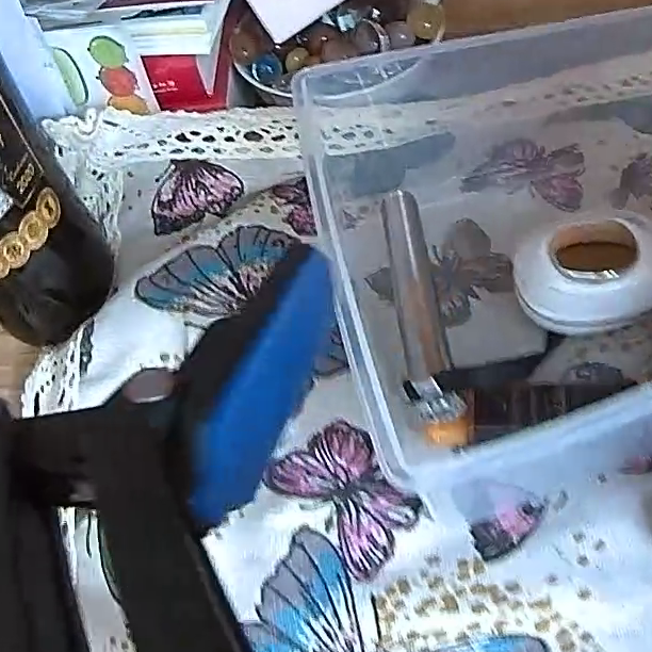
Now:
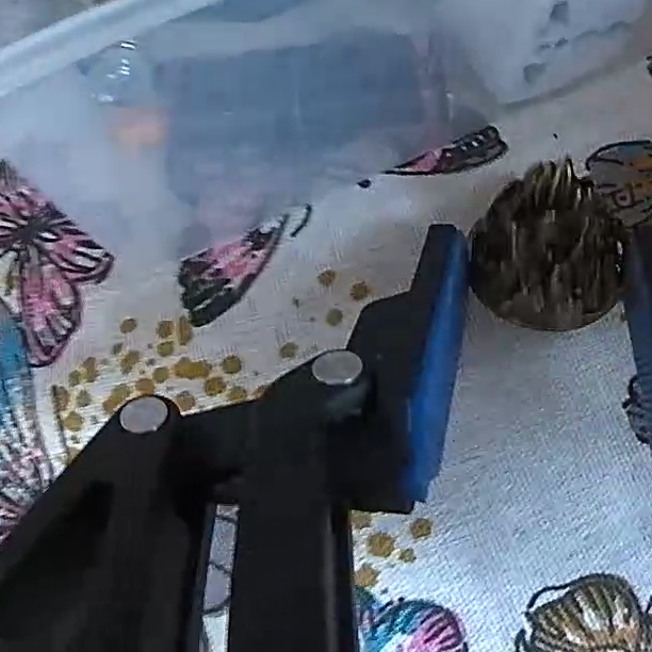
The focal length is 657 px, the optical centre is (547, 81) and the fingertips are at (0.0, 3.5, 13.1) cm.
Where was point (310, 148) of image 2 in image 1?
[566, 459]
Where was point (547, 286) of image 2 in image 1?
out of view
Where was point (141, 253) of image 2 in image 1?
[443, 515]
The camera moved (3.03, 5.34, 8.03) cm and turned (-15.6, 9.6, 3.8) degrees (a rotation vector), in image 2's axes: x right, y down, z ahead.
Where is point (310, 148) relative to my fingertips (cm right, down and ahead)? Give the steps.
Match in image 1: (566, 459)
Lens distortion: too large to triangulate
Depth ≈ 12.0 cm
Right of the camera ≈ -4.6 cm
Down from the camera ≈ 1.3 cm
From the fingertips = (right, down, depth) - fingertips = (-4.6, 1.3, 12.0) - (0.0, 3.5, 13.1) = (-4.6, -2.2, -1.1) cm
Between the fingers? no
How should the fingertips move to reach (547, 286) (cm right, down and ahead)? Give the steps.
Match in image 1: out of view, so can't triangulate
Depth ≈ 12.3 cm
Right of the camera ≈ 0.0 cm
Down from the camera ≈ 4.0 cm
From the fingertips = (right, down, depth) - fingertips = (0.0, 4.0, 12.3) - (0.0, 3.5, 13.1) = (0.0, 0.5, -0.8) cm
Between the fingers? yes
